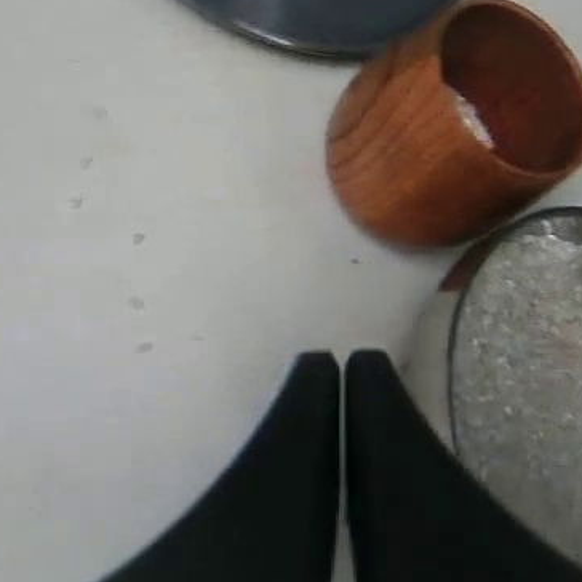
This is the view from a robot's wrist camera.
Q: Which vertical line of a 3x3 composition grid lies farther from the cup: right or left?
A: Left.
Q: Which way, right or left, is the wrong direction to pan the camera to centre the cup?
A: Left.
